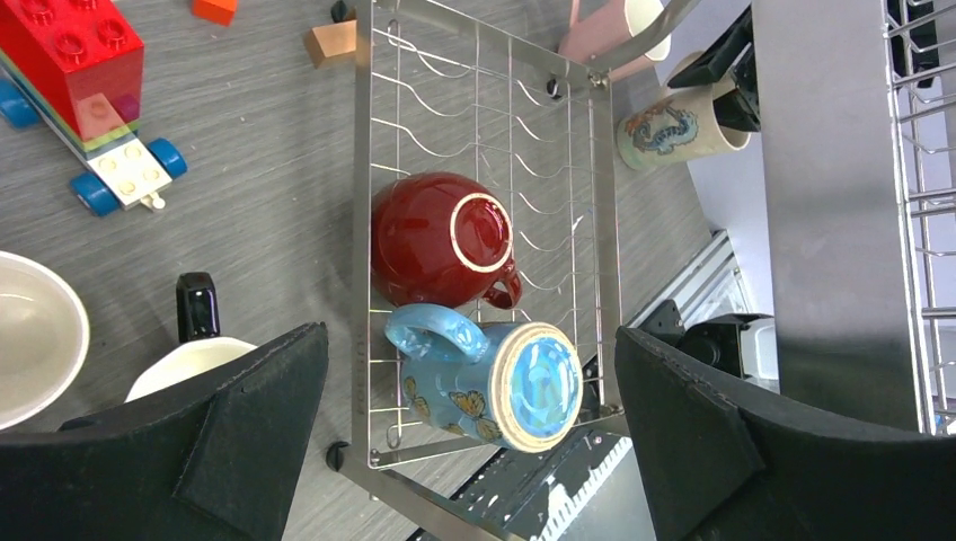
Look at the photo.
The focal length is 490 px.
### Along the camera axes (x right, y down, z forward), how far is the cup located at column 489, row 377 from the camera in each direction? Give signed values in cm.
[0.7, 6.3, 29.8]

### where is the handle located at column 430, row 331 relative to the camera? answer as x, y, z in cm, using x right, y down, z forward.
[-3.3, 4.1, 34.0]

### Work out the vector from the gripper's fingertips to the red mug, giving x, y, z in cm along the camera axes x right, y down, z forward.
[-2.0, -4.3, 17.7]

